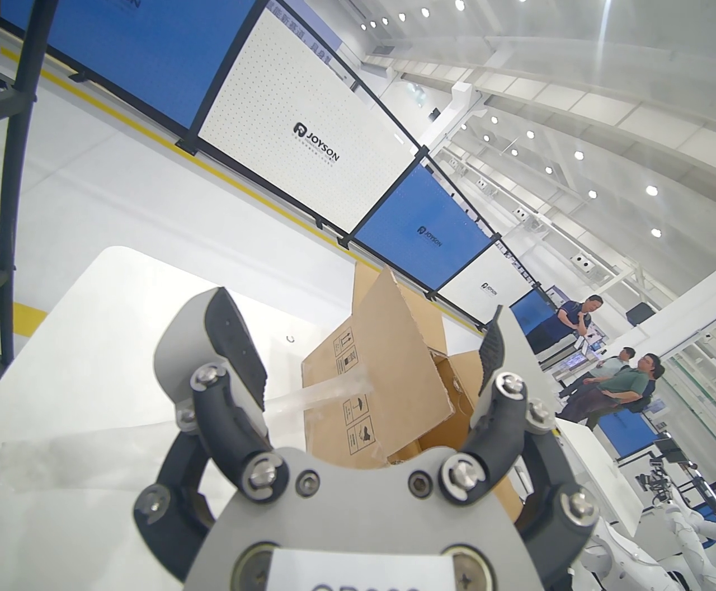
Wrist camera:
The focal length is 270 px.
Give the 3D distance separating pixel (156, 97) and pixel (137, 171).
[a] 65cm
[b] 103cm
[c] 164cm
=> [a]
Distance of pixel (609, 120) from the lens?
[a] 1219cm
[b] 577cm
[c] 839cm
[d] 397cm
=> [d]
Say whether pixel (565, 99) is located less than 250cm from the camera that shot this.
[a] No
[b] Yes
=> [a]
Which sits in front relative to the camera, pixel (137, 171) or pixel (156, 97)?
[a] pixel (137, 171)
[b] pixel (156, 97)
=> [a]
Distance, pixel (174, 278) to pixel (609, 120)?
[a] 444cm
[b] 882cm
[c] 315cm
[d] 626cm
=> [d]
